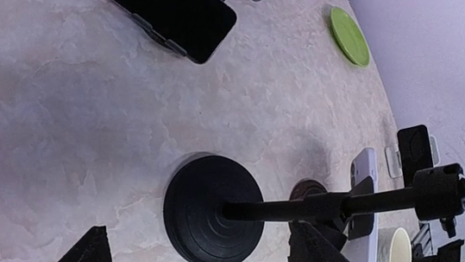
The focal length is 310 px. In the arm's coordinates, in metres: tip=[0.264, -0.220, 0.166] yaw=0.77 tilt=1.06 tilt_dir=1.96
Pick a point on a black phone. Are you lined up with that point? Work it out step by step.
Black phone: pixel (181, 13)
Where the gripper would land if lowered straight down: (89, 235)
Error right in the image ≈ 0.058 m
Error up in the image ≈ 0.212 m
Image right, in the arm's axes = (cos(yaw), sin(yaw)) = (cos(0.77), sin(0.77)) = (0.718, 0.696)
Image up, in the arm's axes = (-sin(yaw), cos(yaw)) = (-0.696, 0.718)
Move = error right * image right + error up * image up = 0.058 * (0.718, 0.696) + 0.212 * (-0.696, 0.718) = (-0.106, 0.193) m
New position = tip + move = (0.264, -0.220) + (-0.106, 0.193) = (0.158, -0.027) m
Distance to move = sqrt((-0.106)^2 + 0.193^2) = 0.220 m
Lined up (within 0.02 m)? 0.220 >= 0.02, so no
